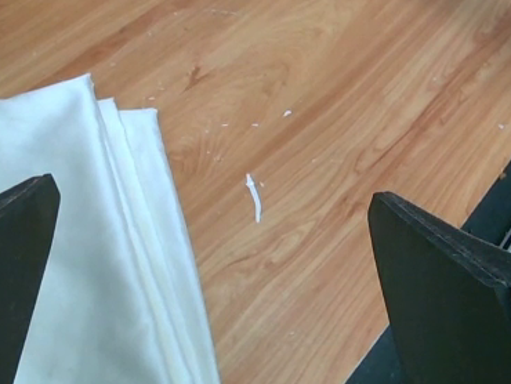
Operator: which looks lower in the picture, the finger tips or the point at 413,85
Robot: The finger tips.
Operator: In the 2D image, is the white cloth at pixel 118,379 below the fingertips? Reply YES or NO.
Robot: YES.
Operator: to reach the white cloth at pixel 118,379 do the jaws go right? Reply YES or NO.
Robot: NO.
